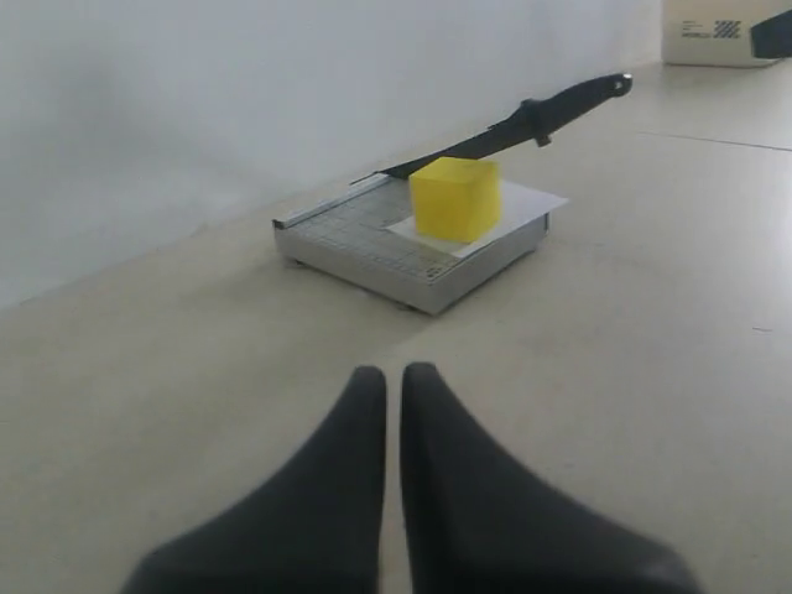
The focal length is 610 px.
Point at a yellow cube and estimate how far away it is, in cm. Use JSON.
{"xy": [454, 192], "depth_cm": 54.2}
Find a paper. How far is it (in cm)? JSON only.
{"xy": [526, 204], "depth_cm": 62.0}
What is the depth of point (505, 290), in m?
0.549
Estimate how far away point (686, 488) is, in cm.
33.5
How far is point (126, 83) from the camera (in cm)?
64.7
